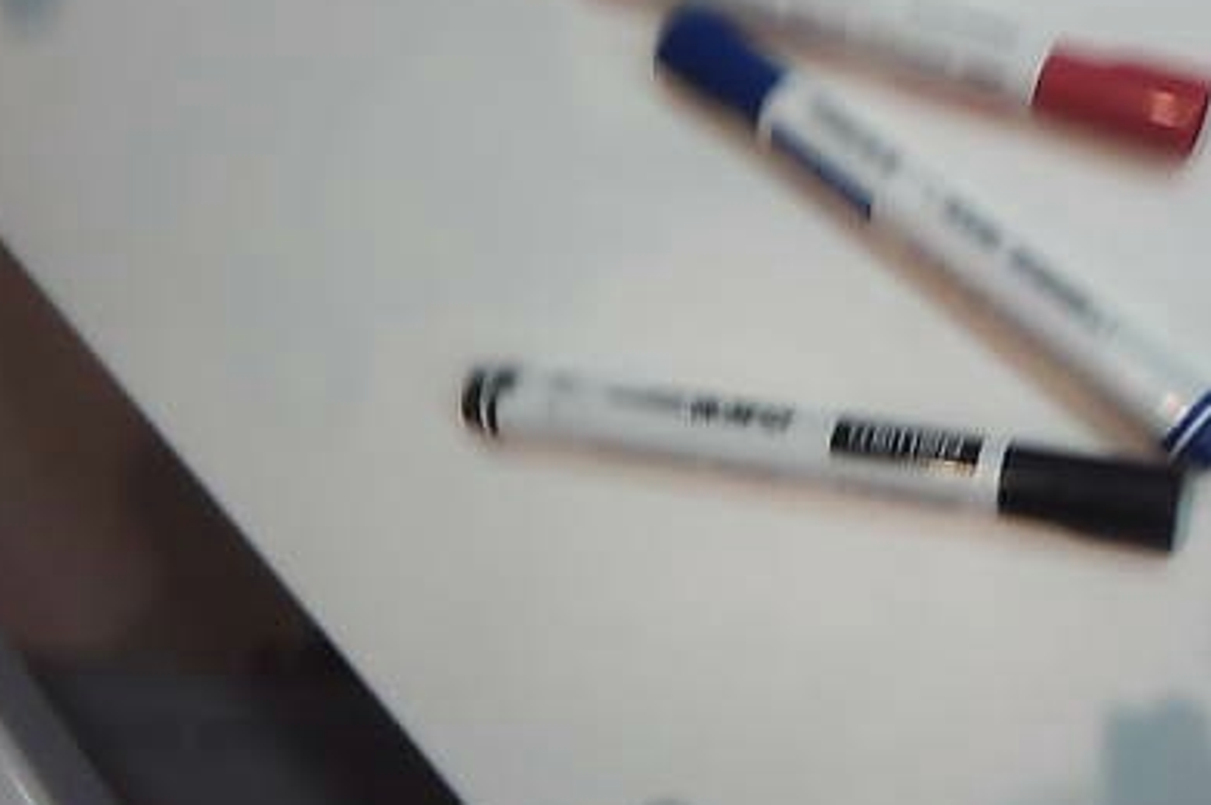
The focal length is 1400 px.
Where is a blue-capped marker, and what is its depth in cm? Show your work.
Pixel: (794, 116)
Edges: (929, 261), (974, 202)
Size in the image = √((974 − 929)² + (261 − 202)²) = 74 px
Real size ≈ 1.5 cm
Depth = focal length × real size / size in the image = 1400 × 1.5 / 74 = 28.4 cm
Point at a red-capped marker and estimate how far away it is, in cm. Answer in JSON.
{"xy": [1132, 94], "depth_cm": 26.9}
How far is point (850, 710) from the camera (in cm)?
26.8
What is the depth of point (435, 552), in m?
0.300
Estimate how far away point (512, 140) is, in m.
0.321
